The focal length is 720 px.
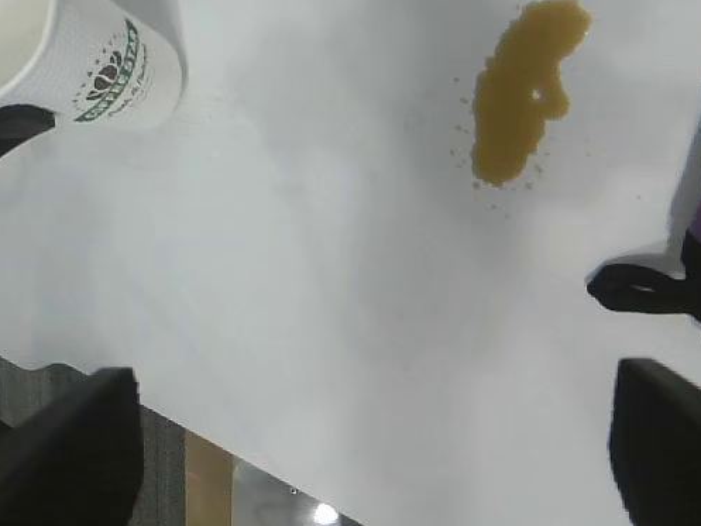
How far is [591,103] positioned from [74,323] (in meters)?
0.351

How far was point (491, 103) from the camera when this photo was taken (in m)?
0.296

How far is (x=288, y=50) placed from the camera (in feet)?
1.125

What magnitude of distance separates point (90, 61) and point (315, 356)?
6.98 inches

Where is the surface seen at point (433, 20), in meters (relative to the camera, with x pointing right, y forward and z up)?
(0.035, 0.301, 0.103)

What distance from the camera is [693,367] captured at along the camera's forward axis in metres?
0.277

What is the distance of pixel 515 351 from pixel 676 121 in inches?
4.53

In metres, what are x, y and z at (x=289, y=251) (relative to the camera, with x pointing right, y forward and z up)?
(-0.031, 0.369, 0.006)

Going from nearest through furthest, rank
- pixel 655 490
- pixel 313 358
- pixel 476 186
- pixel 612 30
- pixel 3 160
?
pixel 655 490 → pixel 612 30 → pixel 476 186 → pixel 313 358 → pixel 3 160

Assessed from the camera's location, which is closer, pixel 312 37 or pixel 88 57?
pixel 88 57

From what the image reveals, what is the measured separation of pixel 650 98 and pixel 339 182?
143 millimetres

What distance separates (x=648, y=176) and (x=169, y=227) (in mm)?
257

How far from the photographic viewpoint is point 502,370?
320 millimetres

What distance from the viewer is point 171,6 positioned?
1.232 ft

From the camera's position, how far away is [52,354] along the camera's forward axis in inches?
19.46

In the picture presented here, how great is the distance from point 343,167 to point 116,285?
0.184 m

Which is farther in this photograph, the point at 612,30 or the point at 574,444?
the point at 574,444

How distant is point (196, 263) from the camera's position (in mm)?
405

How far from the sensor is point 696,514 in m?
0.096

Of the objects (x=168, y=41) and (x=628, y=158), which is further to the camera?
(x=168, y=41)

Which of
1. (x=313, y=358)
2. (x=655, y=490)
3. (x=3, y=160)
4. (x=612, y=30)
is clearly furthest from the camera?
(x=3, y=160)

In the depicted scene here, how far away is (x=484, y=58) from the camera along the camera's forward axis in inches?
11.53

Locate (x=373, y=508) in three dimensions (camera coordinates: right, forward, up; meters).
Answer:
(0.012, 0.377, -0.125)
